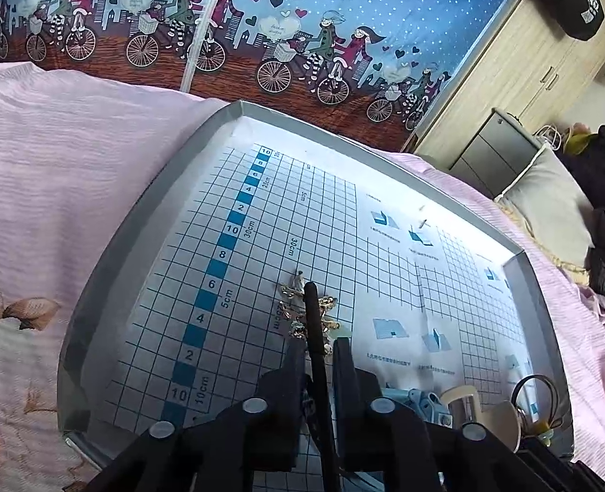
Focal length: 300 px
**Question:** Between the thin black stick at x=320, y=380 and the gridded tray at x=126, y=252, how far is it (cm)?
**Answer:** 10.1 centimeters

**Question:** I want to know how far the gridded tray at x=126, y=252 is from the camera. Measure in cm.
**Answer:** 12.0 centimeters

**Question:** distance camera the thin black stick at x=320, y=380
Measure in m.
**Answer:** 0.113 meters

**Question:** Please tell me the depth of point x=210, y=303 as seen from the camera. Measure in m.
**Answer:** 0.141 meters

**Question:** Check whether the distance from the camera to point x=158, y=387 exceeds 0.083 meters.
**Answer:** Yes

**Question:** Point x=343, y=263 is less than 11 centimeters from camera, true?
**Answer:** No

